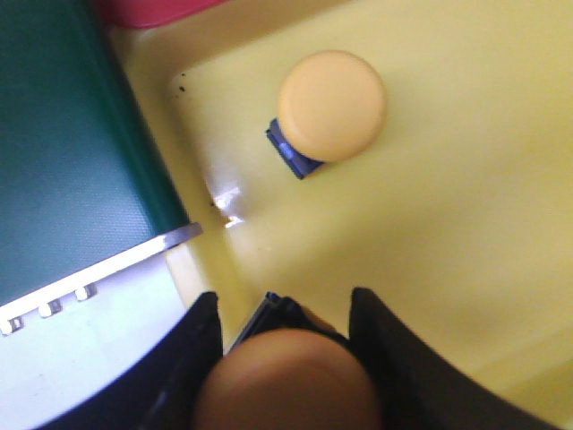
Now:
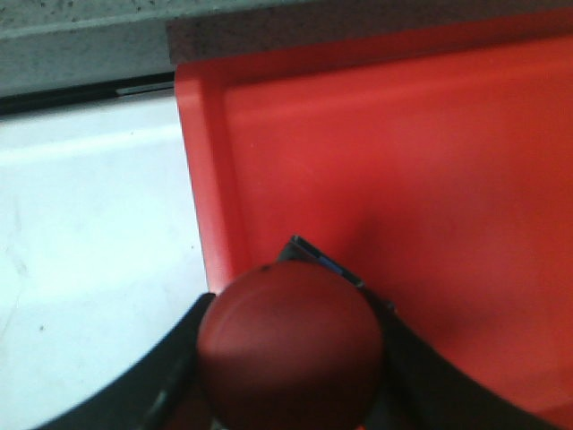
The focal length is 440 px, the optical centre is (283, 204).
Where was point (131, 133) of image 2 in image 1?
out of view
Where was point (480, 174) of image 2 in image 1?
out of view
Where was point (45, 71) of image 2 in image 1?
out of view
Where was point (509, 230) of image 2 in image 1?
out of view
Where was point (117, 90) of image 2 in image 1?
out of view
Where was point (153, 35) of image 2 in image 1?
out of view
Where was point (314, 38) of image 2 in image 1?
out of view
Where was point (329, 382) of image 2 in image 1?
moved
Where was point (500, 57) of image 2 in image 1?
out of view
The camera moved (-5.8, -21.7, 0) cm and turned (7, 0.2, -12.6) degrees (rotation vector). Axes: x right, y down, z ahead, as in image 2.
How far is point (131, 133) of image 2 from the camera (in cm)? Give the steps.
Match in image 1: out of view, so can't triangulate
Depth by eye: about 26.0 cm
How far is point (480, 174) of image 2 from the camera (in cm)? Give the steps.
Match in image 1: out of view, so can't triangulate
Depth by eye: about 26.8 cm
